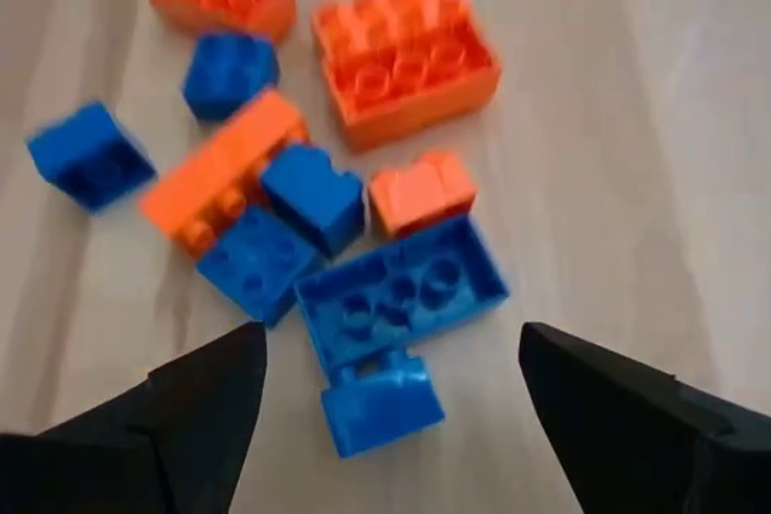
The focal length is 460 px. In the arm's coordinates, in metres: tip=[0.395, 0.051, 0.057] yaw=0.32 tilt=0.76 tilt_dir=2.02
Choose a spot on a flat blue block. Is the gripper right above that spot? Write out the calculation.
Flat blue block: at (400, 297)
Spot straight below the gripper: (407, 358)
Offset right in the image ~ -0.002 m
Offset up in the image ~ 0.022 m
Image right, in the arm's axes = (cos(yaw), sin(yaw)) = (cos(0.32), sin(0.32)) = (0.949, 0.315)
Image up, in the arm's axes = (-sin(yaw), cos(yaw)) = (-0.315, 0.949)
Move = offset right * image right + offset up * image up = -0.002 * (0.949, 0.315) + 0.022 * (-0.315, 0.949) = (-0.009, 0.020) m
Target = tip + move = (0.395, 0.051) + (-0.009, 0.020) = (0.386, 0.071) m
Distance to move = sqrt((-0.009)**2 + 0.020**2) = 0.022 m
Lined up (within 0.02 m)? 0.022 >= 0.02, so no
